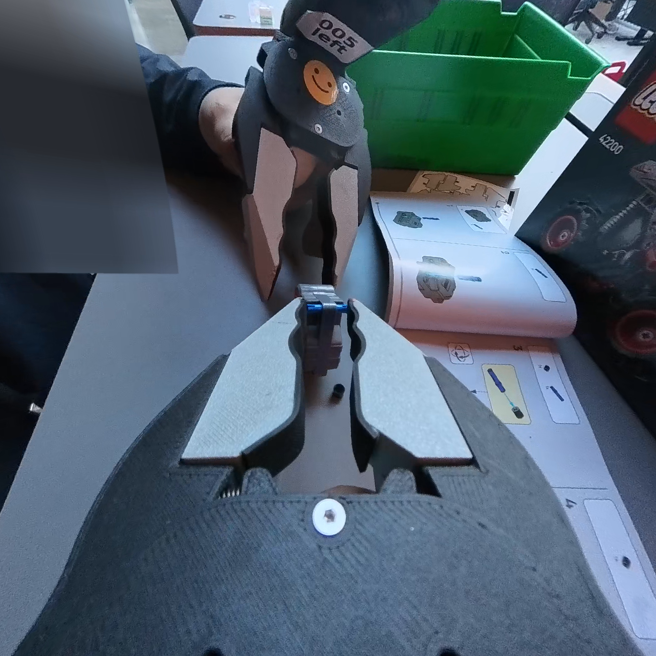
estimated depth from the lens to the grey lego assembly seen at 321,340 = 157 millimeters
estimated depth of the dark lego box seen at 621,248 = 174 millimeters
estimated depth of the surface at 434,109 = 266 millimeters
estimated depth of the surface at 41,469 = 154 millimeters
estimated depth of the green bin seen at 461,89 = 249 millimeters
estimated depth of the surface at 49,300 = 226 millimeters
